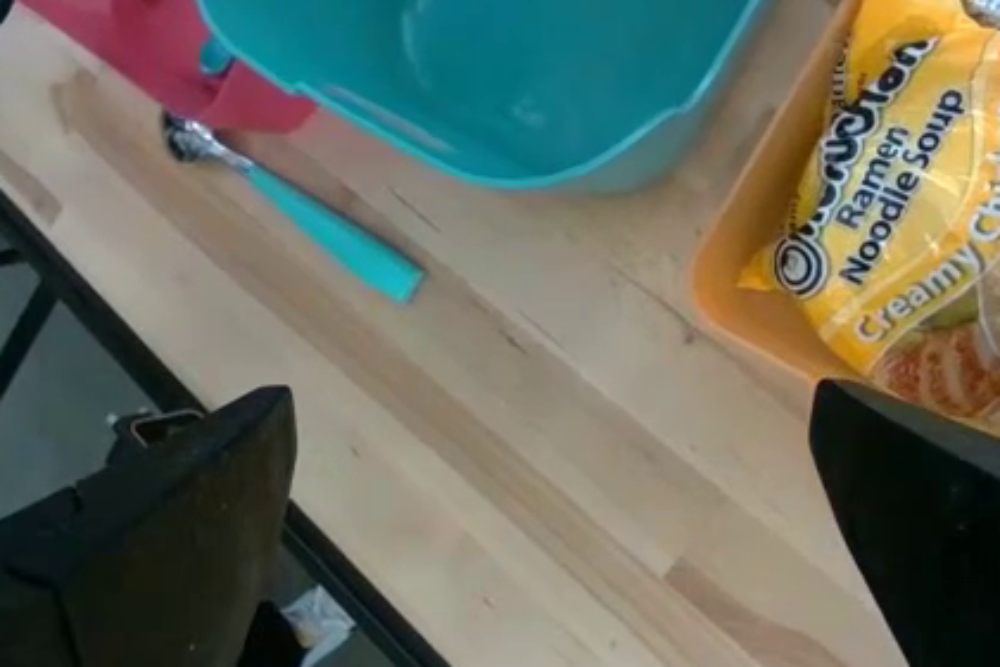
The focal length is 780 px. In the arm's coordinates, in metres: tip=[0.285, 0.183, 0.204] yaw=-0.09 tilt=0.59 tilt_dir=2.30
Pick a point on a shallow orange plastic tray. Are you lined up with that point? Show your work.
Shallow orange plastic tray: pixel (761, 297)
Spot straight below the gripper: (765, 357)
Offset right in the image ≈ 0.001 m
Offset up in the image ≈ 0.023 m
Image right, in the arm's axes = (cos(yaw), sin(yaw)) = (cos(-0.09), sin(-0.09)) = (0.996, -0.090)
Image up, in the arm's axes = (-sin(yaw), cos(yaw)) = (0.090, 0.996)
Move = offset right × image right + offset up × image up = 0.001 × (0.996, -0.090) + 0.023 × (0.090, 0.996) = (0.003, 0.023) m
Goal = tip + move = (0.285, 0.183) + (0.003, 0.023) = (0.288, 0.206) m
Length of the move = √(0.003² + 0.023²) = 0.023 m
Lined up (within 0.02 m)? 0.023 ≥ 0.02, so no
